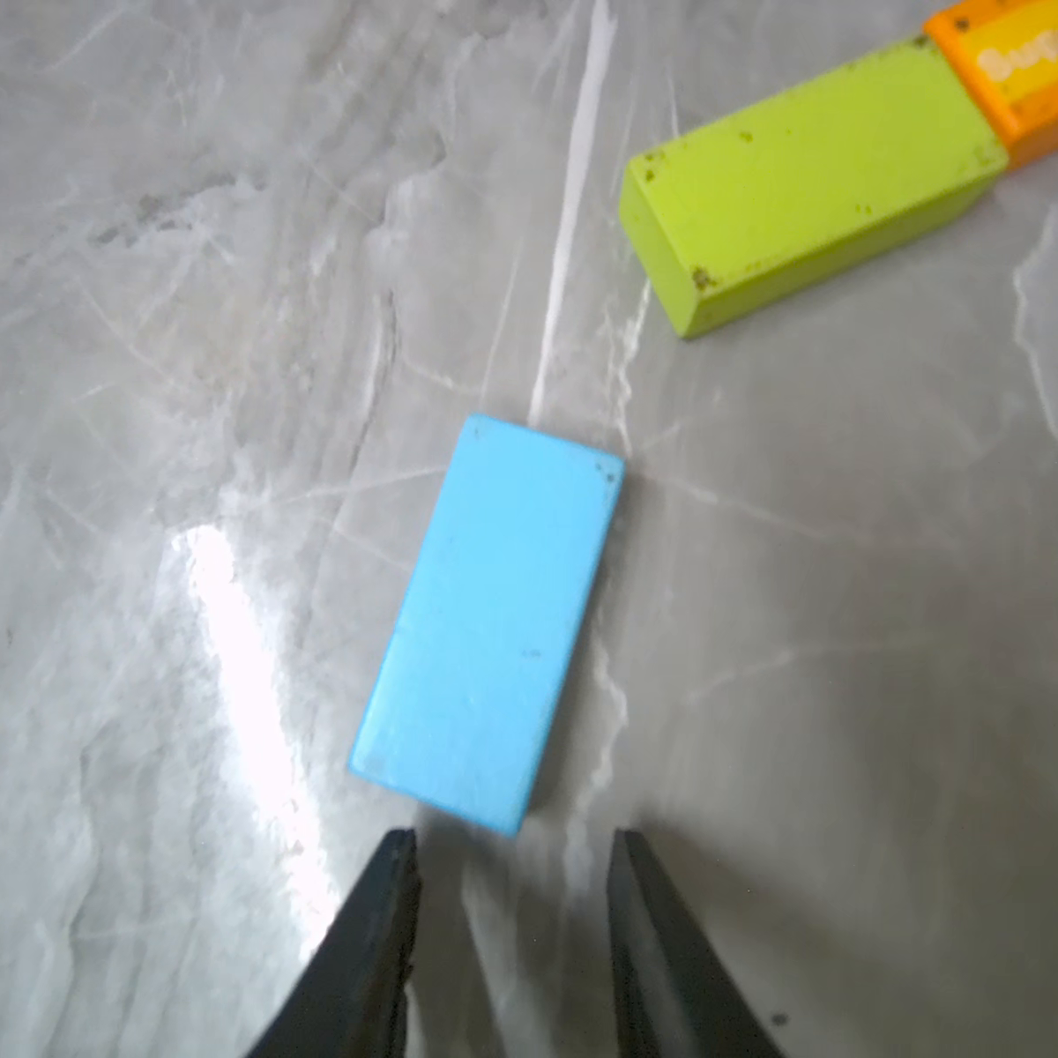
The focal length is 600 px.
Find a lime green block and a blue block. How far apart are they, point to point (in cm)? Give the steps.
Lime green block: pixel (843, 167), depth ≈ 10.6 cm
Blue block: pixel (460, 711), depth ≈ 9.3 cm
Gap in the image plane ≈ 10.9 cm
Depth gap = 10.6 − 9.3 = 1.3 cm
Total distance = √(gap in the image plane² + depth gap²) = √(10.9² + 1.3²) = 11.0 cm
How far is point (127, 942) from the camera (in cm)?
10.1
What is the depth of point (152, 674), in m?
0.109
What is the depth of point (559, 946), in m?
0.097
